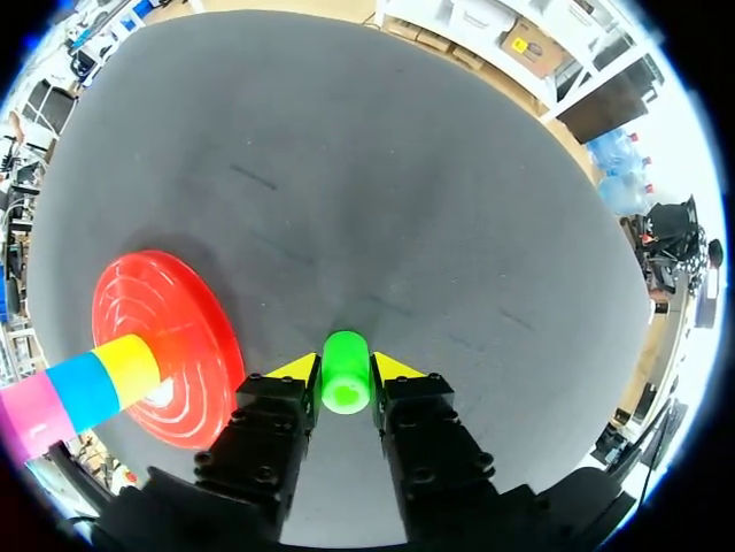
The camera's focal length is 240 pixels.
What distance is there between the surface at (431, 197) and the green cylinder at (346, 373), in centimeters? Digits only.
11.9
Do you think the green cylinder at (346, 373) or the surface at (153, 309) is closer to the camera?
green cylinder at (346, 373)
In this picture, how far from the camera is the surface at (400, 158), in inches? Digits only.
5.8
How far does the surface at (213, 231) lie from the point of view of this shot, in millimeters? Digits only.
145
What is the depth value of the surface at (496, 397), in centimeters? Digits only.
15.3
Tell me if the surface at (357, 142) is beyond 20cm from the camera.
no
